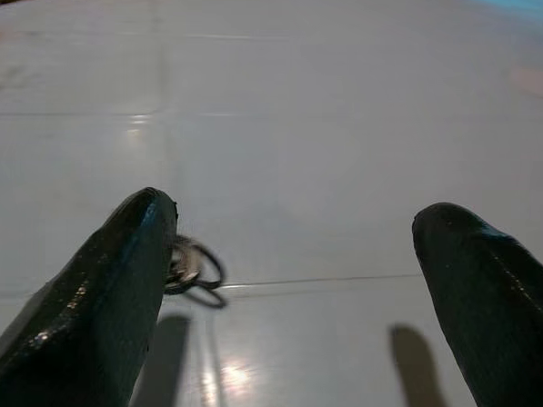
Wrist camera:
**Tell me the distance between the camera and the surface at (x=135, y=328).**
74 millimetres

**What's the 3D distance the surface at (x=350, y=282) to the surface at (x=496, y=402)?**
78 millimetres

**nearer the camera? the surface at (x=496, y=402) or the surface at (x=171, y=143)**
The surface at (x=496, y=402)

**which is deeper the surface at (x=293, y=120) or the surface at (x=350, y=282)**
The surface at (x=293, y=120)

